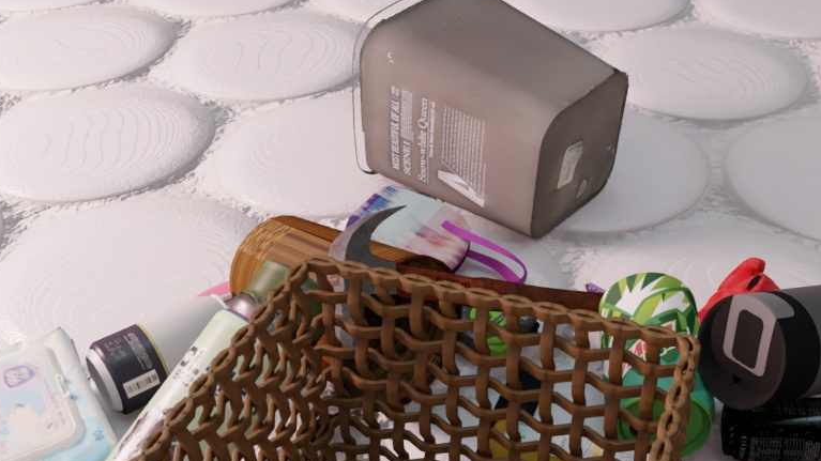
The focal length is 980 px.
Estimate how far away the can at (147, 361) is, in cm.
82.0
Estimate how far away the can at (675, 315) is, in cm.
78.4
